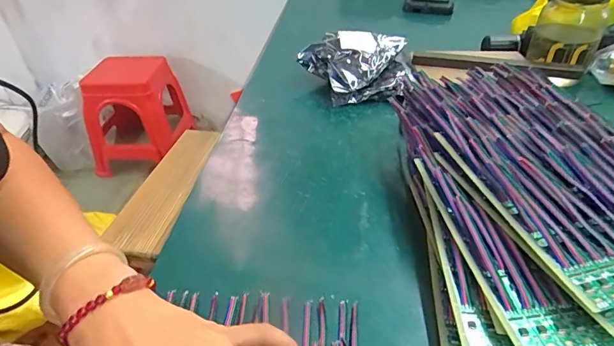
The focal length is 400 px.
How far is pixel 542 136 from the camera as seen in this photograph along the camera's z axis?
35.0 cm

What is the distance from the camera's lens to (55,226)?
304mm

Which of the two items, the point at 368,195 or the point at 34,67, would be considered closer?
the point at 368,195

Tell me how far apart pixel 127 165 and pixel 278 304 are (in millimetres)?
1356

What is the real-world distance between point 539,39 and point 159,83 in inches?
55.11

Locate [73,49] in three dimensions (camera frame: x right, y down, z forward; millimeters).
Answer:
(-946, -499, 1627)

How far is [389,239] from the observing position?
373 millimetres

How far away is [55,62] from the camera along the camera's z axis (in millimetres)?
1663

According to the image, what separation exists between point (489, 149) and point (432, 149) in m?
0.053

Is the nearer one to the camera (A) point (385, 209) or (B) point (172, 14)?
(A) point (385, 209)

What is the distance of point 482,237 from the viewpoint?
30.5cm

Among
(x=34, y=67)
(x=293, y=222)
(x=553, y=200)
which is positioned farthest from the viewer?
(x=34, y=67)

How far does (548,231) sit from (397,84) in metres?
0.321

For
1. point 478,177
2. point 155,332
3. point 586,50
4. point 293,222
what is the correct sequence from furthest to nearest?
point 586,50 > point 293,222 > point 478,177 > point 155,332

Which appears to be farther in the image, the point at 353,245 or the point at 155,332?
the point at 353,245

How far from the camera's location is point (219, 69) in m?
1.576

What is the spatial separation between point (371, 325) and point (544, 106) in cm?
26.1

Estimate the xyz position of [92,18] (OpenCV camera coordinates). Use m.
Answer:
(-0.828, -0.596, 1.551)

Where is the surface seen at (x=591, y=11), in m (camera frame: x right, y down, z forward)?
(0.371, -0.211, 0.524)

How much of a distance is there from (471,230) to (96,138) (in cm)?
148.3

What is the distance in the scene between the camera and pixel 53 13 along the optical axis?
1.560m

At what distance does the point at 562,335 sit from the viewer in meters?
0.248

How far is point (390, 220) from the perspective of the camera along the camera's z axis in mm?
391
